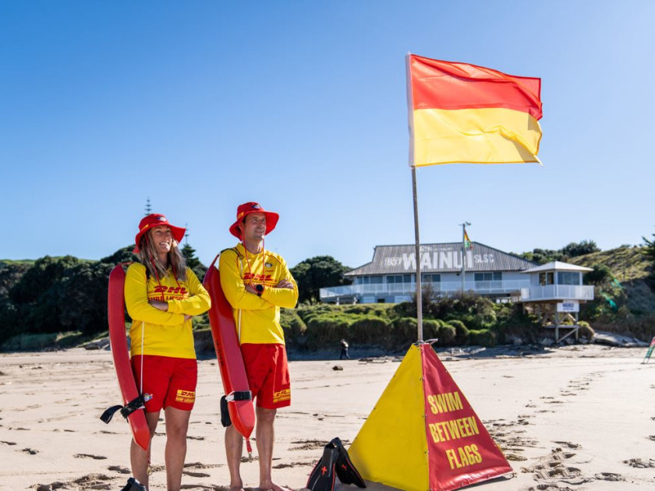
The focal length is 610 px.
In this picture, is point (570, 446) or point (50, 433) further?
point (50, 433)

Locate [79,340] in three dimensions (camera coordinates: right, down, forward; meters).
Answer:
(-18.81, 7.25, 44.59)

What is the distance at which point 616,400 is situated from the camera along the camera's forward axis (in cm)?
878

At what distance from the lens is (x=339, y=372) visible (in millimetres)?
16906

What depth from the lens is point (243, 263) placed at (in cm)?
454

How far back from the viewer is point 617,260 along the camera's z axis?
4343 cm

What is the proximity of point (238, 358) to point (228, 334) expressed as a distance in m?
0.20

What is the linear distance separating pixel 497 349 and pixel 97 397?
1886 cm

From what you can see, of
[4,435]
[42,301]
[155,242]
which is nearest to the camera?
[155,242]

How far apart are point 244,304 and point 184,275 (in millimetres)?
479

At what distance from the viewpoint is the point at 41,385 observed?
13.8 meters

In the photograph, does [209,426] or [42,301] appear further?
[42,301]

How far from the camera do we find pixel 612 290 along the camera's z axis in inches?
1293

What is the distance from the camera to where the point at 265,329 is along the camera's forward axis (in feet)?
14.7

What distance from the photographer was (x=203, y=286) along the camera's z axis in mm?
4479

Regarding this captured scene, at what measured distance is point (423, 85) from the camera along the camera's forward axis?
5217 mm

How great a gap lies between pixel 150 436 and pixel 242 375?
0.76 metres

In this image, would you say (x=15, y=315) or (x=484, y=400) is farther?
(x=15, y=315)

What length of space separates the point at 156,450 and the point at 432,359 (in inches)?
117

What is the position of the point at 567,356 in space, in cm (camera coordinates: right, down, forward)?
(815, 380, 2143)

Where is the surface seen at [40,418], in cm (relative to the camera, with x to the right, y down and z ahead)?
(-396, 238, 807)

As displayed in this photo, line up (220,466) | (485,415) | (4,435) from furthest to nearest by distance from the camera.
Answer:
(485,415) → (4,435) → (220,466)

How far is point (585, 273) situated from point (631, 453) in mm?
33858
